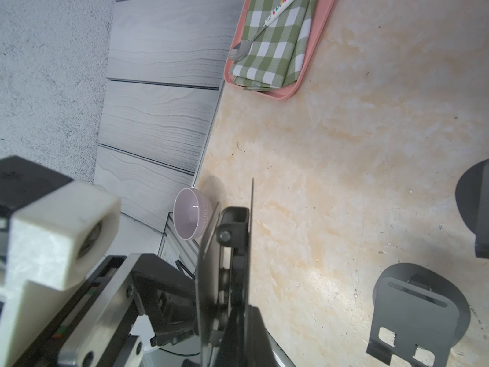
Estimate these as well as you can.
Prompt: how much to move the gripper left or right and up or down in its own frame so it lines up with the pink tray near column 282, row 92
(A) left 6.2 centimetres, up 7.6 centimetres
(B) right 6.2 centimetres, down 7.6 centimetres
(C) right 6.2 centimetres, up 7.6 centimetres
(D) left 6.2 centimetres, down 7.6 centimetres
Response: (C) right 6.2 centimetres, up 7.6 centimetres

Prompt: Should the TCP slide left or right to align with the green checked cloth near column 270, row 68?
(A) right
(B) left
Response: (A) right

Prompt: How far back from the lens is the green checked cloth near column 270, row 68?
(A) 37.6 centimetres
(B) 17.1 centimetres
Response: (A) 37.6 centimetres

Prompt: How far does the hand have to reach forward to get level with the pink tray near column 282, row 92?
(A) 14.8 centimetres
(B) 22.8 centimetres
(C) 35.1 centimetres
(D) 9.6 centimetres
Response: (C) 35.1 centimetres

